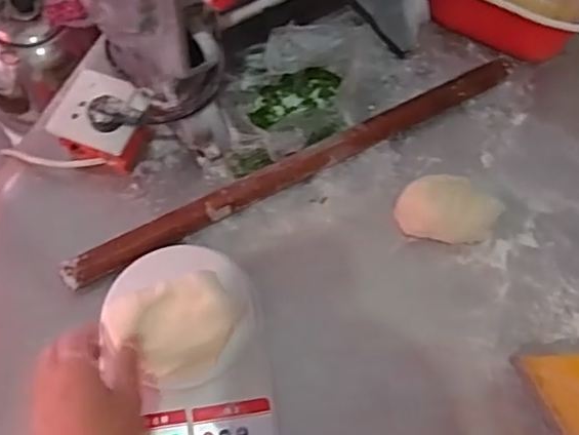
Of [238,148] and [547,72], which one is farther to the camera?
[547,72]

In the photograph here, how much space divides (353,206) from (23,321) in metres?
0.359

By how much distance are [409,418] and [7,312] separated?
39.9cm

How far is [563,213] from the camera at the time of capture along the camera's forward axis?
0.659 m

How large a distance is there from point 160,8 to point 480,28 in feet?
1.497

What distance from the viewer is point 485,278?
2.037 ft

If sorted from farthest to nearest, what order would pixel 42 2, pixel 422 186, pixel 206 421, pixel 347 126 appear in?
pixel 42 2 > pixel 347 126 > pixel 422 186 > pixel 206 421

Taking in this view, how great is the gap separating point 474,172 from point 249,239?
26.7cm

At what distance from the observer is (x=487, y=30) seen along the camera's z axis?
2.463ft

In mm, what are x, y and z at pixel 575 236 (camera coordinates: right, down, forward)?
(306, 20, 649)

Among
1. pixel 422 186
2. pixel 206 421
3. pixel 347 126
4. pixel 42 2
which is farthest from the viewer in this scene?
pixel 42 2

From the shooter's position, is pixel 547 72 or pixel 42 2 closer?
pixel 547 72

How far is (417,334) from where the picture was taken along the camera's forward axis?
58.4 cm

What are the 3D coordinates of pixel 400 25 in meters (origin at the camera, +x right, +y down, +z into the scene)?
(0.130, -0.227, 0.706)

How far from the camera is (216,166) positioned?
0.670 meters

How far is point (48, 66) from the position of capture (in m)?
1.044

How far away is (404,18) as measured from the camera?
70.0 centimetres

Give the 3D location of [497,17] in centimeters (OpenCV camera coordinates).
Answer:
(25.3, -24.3, 73.3)

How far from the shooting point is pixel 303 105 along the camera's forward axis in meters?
0.711

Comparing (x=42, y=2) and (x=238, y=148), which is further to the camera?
(x=42, y=2)

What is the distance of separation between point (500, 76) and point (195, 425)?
52.9 centimetres

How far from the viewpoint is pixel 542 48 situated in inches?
28.35

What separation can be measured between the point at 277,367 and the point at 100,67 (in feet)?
1.344
